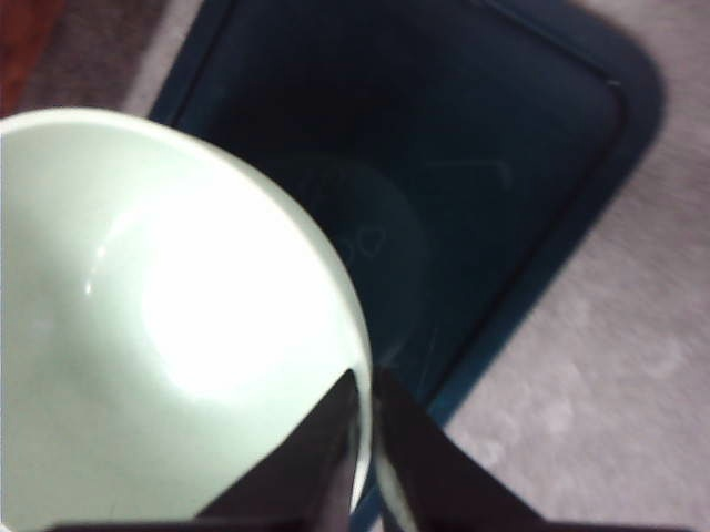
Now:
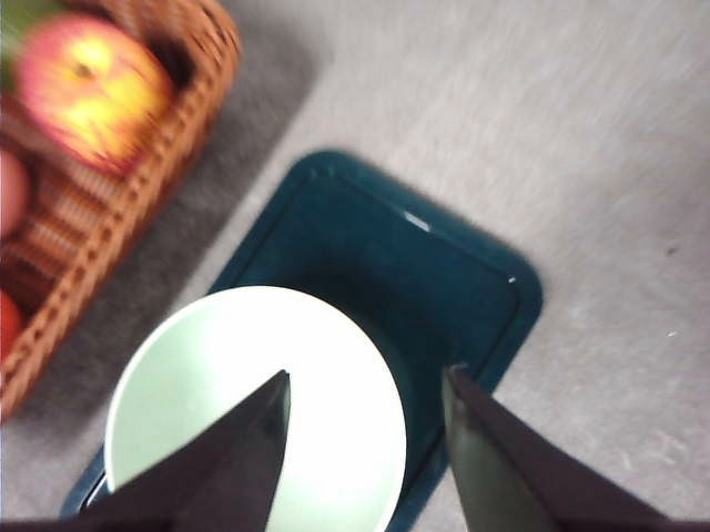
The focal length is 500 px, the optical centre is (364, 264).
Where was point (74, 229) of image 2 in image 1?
out of view
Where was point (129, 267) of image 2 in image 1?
[35, 94]
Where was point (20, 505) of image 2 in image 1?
out of view
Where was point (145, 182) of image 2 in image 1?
out of view
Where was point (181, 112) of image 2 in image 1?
out of view
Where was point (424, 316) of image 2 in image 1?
[466, 151]
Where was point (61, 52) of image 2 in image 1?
out of view
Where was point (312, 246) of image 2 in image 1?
[289, 45]
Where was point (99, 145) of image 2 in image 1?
out of view
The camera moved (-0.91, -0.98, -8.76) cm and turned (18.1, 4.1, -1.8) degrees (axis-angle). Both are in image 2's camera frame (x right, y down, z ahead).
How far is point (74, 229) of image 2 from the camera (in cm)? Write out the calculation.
Same point in image 1: out of view, so can't triangulate
Depth by eye ~ 28.9 cm
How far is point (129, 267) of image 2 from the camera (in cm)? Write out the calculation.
Same point in image 1: (35, 94)
Lens distortion: small
Without the rotation = (35, 94) rotated by (-18.1, -4.1, 1.8) degrees = (6, 243)
Shift in x = 6 - 129 = -123 px
Pixels from centre = 6 - 364 = -358 px
Depth = (focal length * move right - pixels from centre * move ahead) / shift = (500 * (-0.91) - (-358) * (-8.76)) / (-123) = (-455 - 3136.08) / (-123) = -3591.08 / (-123) = 29.2 cm
